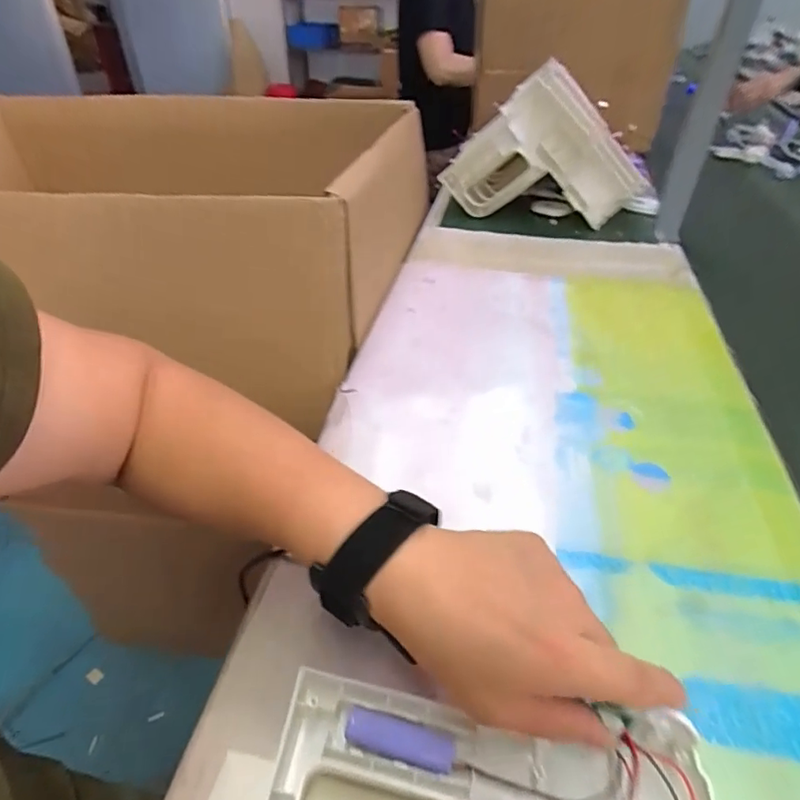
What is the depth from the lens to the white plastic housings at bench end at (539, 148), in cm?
72.3
